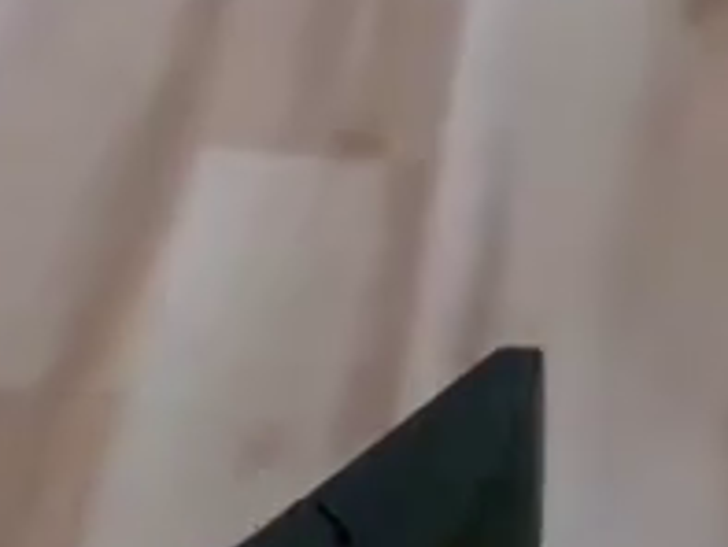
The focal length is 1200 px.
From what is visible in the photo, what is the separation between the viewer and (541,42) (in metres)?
0.230

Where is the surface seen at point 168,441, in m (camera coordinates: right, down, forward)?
(-0.029, 0.026, 0.199)

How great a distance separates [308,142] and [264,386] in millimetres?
48

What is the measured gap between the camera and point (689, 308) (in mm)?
197

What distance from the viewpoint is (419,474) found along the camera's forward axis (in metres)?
0.080

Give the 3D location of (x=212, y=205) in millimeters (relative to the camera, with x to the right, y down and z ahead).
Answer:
(-25, -12, 220)

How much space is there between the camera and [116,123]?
23.2 cm

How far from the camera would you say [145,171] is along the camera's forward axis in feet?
0.740

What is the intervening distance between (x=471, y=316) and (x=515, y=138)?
0.037m

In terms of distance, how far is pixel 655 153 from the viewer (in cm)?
21.3

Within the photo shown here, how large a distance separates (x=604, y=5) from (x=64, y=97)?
0.339 feet

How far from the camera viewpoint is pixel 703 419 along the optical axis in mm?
188

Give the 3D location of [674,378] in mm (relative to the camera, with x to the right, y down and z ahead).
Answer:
(51, 17, 192)

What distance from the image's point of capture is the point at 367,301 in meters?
0.207

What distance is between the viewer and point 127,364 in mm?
207

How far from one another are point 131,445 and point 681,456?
0.086 metres

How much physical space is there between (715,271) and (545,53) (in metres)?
0.057
